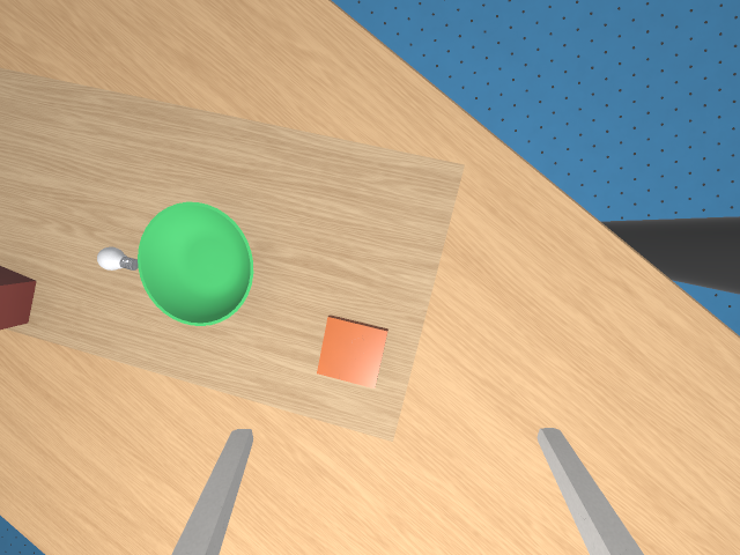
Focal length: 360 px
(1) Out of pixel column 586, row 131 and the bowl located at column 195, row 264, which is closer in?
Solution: the bowl located at column 195, row 264
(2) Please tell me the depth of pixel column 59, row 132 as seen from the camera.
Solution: about 365 millimetres
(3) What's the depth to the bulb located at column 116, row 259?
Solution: about 355 millimetres
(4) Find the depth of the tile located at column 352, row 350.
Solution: about 345 millimetres
